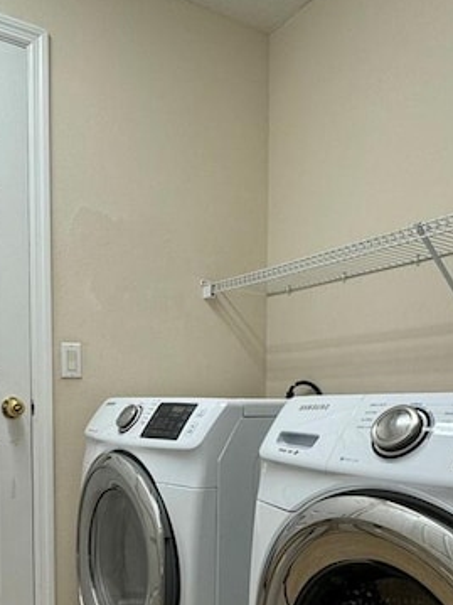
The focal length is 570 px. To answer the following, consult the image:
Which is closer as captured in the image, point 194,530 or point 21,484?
point 194,530

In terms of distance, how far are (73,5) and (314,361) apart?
4.44ft

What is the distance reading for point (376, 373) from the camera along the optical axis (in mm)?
1841

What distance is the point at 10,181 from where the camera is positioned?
5.83 feet

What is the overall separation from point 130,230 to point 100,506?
924 millimetres

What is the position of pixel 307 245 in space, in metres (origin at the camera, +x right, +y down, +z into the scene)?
(0.27, -0.17, 2.15)

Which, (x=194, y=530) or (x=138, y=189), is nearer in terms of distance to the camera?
(x=194, y=530)

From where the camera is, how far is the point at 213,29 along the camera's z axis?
7.58ft

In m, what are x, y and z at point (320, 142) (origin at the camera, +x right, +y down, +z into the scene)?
(0.30, -0.50, 2.16)

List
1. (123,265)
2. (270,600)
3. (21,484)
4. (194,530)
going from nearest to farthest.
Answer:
(270,600)
(194,530)
(21,484)
(123,265)

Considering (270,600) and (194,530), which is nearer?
(270,600)

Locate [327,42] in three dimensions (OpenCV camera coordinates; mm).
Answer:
(317, -811, 2201)

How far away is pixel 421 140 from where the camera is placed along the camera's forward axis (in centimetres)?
182

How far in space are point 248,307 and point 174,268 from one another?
1.14 feet

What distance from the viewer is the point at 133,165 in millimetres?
2028

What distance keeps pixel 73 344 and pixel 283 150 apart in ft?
3.56

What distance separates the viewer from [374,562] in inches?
28.3

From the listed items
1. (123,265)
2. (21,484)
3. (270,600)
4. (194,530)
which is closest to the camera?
(270,600)

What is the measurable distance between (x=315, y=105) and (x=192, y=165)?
46cm

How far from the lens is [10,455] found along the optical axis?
5.34 feet

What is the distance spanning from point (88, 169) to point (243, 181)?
617 millimetres

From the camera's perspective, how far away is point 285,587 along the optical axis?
2.68ft

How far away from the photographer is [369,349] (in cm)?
187
